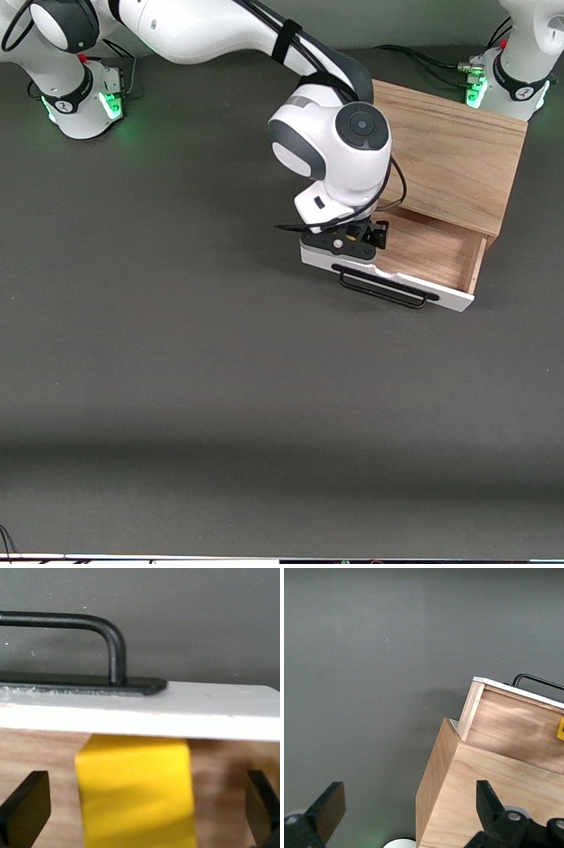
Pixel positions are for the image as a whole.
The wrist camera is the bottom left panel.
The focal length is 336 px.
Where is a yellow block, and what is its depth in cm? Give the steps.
Pixel: (135, 794)
Edges: (79, 799), (192, 790)
Size in the image = sqrt((192 - 79)^2 + (799 - 790)^2) = 113 px
Real size: about 4.9 cm
Distance from the camera = focal length * real size / size in the image = 336 * 4.9 / 113 = 14.6 cm
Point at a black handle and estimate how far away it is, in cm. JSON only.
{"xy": [14, 620], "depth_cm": 14.9}
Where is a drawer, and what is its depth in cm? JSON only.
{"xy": [143, 713], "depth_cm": 12.5}
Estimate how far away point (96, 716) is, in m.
0.123
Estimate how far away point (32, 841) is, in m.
0.131
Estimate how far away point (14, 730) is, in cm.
19.5
